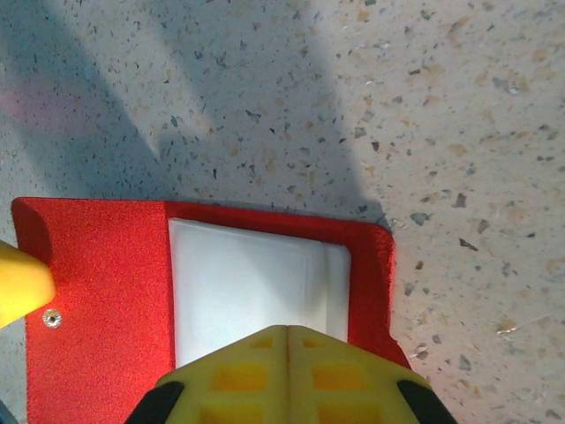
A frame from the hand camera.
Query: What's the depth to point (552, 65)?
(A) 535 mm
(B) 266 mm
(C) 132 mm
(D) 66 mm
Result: D
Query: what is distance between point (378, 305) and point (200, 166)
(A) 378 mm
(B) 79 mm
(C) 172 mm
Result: B
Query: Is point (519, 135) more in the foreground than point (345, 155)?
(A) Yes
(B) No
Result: A
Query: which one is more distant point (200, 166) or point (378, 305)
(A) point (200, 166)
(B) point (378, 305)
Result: A
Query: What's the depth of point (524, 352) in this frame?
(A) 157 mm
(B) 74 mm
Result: B
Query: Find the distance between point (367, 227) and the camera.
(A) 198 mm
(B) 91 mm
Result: B
